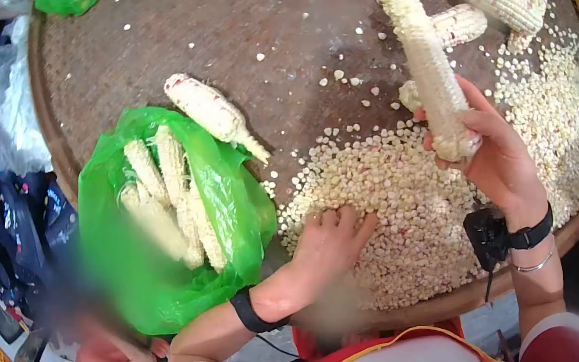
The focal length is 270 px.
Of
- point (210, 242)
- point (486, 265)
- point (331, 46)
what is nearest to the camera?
point (486, 265)

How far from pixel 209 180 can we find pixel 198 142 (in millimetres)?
57

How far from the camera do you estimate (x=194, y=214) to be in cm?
34.2

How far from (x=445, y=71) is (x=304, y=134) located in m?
0.209

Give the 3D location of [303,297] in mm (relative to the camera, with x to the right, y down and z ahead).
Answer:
(15, 126, 273)

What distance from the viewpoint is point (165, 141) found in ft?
1.144

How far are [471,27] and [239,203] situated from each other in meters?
0.357

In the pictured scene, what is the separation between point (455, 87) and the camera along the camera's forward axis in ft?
0.572

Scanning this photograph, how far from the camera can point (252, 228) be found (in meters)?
0.329

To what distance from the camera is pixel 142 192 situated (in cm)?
37.2

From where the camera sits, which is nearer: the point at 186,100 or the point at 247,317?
the point at 247,317

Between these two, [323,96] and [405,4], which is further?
[323,96]

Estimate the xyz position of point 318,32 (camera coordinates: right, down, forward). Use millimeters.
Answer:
(34, -189, 301)

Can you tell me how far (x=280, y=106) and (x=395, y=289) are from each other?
0.337 meters

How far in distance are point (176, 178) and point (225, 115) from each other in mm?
124

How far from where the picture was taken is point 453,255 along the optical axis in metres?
0.363

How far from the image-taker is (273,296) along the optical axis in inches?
10.91

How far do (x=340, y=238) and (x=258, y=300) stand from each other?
0.386 feet

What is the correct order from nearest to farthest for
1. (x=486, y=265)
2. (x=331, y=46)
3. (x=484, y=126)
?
1. (x=484, y=126)
2. (x=486, y=265)
3. (x=331, y=46)

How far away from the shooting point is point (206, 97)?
323 millimetres

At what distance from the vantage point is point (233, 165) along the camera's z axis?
325 mm

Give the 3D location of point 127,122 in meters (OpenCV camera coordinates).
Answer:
(-0.224, -0.085, 0.318)

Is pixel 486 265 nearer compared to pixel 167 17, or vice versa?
pixel 486 265
